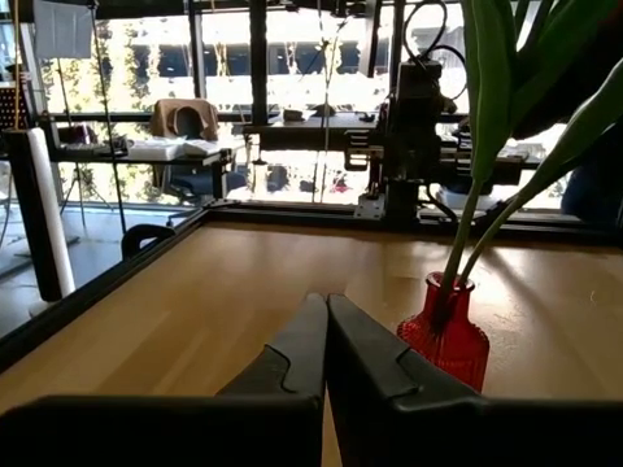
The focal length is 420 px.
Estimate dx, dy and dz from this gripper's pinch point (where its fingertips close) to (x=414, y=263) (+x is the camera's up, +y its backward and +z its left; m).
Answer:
(-0.025, -0.524, -0.148)

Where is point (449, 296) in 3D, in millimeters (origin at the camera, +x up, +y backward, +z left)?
(-40, -272, -88)

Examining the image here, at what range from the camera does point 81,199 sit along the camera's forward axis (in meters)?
3.41

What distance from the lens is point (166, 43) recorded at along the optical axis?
3393 millimetres

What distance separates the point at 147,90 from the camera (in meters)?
3.48

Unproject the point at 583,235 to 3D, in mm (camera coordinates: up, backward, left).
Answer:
(-3, -735, -462)

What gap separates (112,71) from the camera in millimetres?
3427

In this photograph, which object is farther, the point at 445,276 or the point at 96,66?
the point at 96,66

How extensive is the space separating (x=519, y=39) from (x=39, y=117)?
2.49m

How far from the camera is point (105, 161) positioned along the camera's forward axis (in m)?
2.18

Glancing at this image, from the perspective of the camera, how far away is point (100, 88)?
3.41 m

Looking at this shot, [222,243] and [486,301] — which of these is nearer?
[486,301]

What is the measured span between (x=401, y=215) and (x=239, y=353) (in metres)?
0.45

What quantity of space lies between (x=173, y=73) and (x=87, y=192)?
1.24m

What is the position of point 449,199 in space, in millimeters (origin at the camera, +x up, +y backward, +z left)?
(65, -812, -261)

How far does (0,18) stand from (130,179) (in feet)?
5.42

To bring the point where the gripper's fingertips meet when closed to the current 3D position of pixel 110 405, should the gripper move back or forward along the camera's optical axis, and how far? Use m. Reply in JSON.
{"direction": "back", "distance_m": 0.076}

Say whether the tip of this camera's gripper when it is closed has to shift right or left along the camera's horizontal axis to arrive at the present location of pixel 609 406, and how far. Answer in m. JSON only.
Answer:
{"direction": "right", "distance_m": 0.021}

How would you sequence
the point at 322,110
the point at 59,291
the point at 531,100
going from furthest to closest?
the point at 59,291, the point at 322,110, the point at 531,100

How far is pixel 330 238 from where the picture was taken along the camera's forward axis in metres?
0.73

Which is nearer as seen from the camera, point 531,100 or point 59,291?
point 531,100

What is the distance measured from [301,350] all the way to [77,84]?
159.37 inches

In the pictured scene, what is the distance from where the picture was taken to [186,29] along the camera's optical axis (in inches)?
132.90

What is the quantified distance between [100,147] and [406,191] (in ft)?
6.75

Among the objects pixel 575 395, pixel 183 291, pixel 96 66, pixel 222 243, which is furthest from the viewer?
pixel 96 66

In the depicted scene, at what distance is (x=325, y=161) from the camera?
115.2 centimetres

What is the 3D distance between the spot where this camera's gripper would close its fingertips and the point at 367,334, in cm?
3.1
